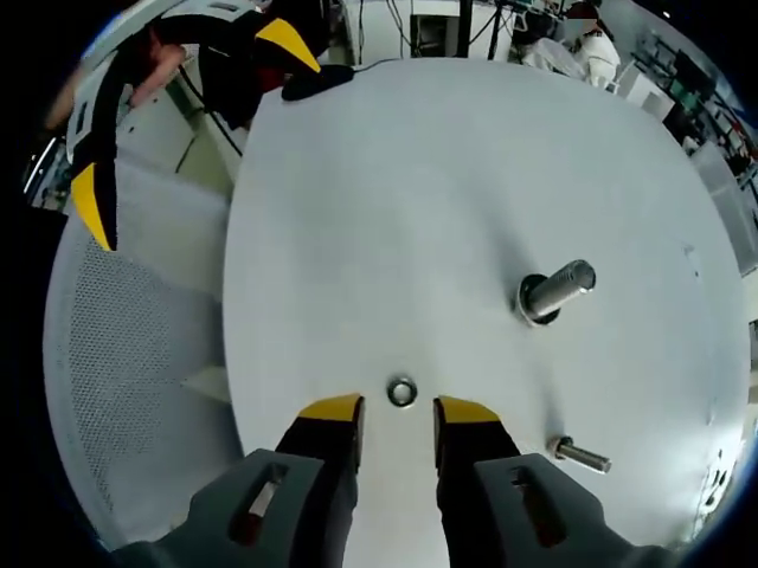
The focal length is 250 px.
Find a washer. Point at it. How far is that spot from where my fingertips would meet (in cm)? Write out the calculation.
Where the fingertips would meet: pixel (395, 404), depth ≈ 12.5 cm
Washer: pixel (402, 392), depth ≈ 14.8 cm
Ahead = object depth − fingertip depth = 14.8 − 12.5 = 2.3 cm
Right of the fingertips ≈ 0.5 cm
Down from the fingertips ≈ 0.2 cm
Distance = √(ahead² + right² + down²) = √(2.3² + 0.5² + 0.2²) = 2.4 cm
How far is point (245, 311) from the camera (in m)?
0.17
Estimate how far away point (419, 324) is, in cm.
16.0
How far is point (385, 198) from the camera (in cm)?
19.2
